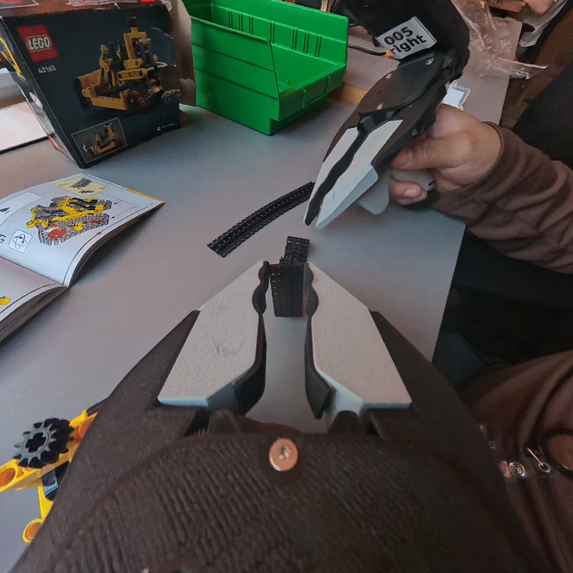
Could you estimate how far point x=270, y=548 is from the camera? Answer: Looks like 3.9 centimeters.
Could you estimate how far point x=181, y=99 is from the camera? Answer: Looks like 35.8 centimeters.
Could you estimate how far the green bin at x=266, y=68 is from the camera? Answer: Looks like 27.9 centimeters.
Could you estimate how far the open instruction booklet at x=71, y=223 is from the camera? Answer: Looks like 20.3 centimeters.
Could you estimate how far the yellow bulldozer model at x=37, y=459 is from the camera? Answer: Looks like 7.1 centimeters.
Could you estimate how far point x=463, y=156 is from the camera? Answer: Looks like 21.4 centimeters.
